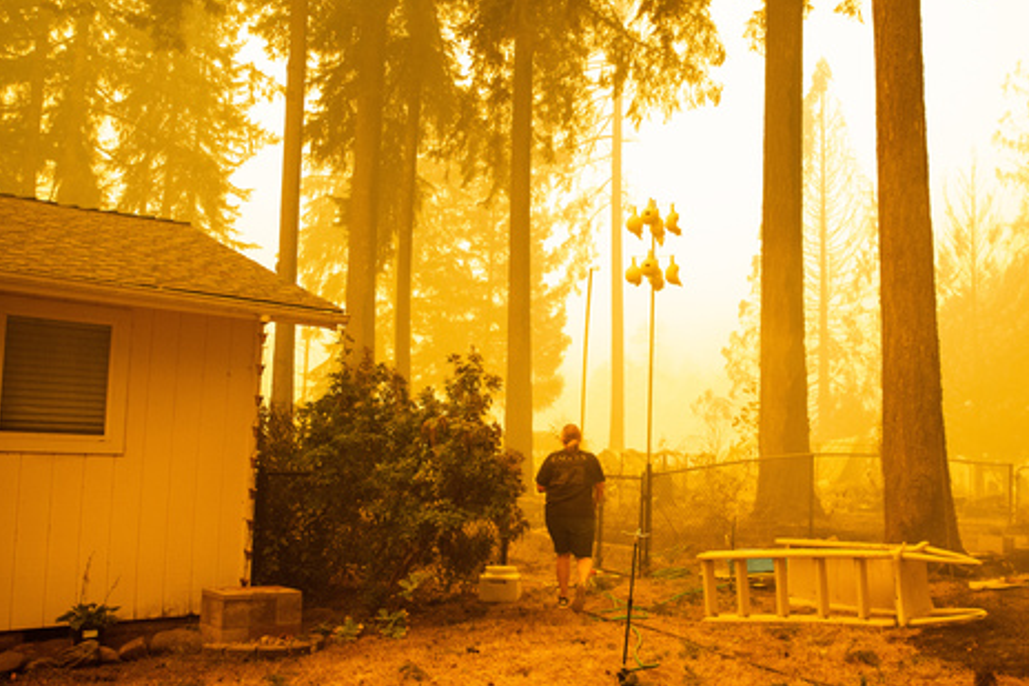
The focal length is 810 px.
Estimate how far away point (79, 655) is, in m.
6.861
